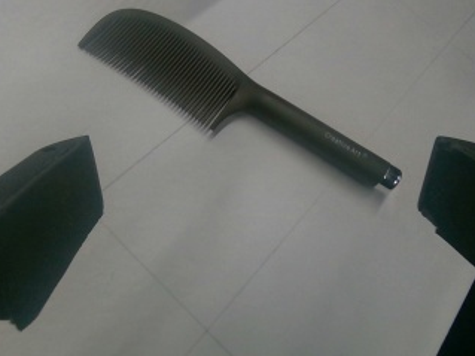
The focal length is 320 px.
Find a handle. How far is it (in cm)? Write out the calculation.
Location: (355, 160)
Endpoints: (253, 98), (395, 185)
Span in the image = √((395 - 253)² + (185 - 98)²) = 167 px
True span ≈ 10.3 cm
Depth = focal length · true span / span in the image = 320 · 10.3 / 167 = 19.7 cm
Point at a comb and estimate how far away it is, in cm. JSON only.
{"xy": [143, 45], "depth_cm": 21.3}
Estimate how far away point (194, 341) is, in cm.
16.3
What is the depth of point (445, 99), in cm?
25.7
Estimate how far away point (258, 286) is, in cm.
17.9
